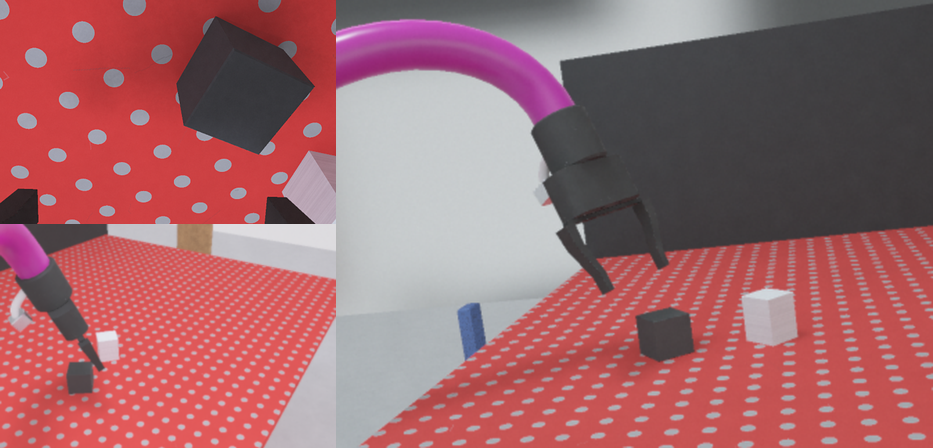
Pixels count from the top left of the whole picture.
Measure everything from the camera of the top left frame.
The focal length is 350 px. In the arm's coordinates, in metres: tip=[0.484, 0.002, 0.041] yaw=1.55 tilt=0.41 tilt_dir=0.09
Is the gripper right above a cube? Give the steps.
Cube: pixel (239, 87)
Spot straight below the gripper: (148, 84)
Gap right in the image ≈ 0.047 m
Gap up in the image ≈ 0.026 m
Image right, in the arm's axes = (cos(yaw), sin(yaw)) = (cos(1.55), sin(1.55)) = (0.021, 1.000)
Image up, in the arm's axes = (-sin(yaw), cos(yaw)) = (-1.000, 0.021)
Move = gap right × image right + gap up × image up = 0.047 × (0.021, 1.000) + 0.026 × (-1.000, 0.021) = (-0.025, 0.048) m
Goal = tip + move = (0.484, 0.002) + (-0.025, 0.048) = (0.459, 0.050) m
Distance to move = √((-0.025)² + 0.048²) = 0.054 m
Lined up (within 0.02 m)? 0.054 ≥ 0.02, so no
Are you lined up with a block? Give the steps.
Block: pixel (315, 189)
Spot straight below the gripper: (148, 84)
Gap right in the image ≈ 0.125 m
Gap up in the image ≈ -0.071 m
Image right, in the arm's axes = (cos(yaw), sin(yaw)) = (cos(1.55), sin(1.55)) = (0.021, 1.000)
Image up, in the arm's axes = (-sin(yaw), cos(yaw)) = (-1.000, 0.021)
Move = gap right × image right + gap up × image up = 0.125 × (0.021, 1.000) + (-0.071) × (-1.000, 0.021) = (0.074, 0.124) m
Goal = tip + move = (0.484, 0.002) + (0.074, 0.124) = (0.558, 0.126) m
Distance to move = √(0.074² + 0.124²) = 0.144 m
Lined up (within 0.02 m)? 0.144 ≥ 0.02, so no
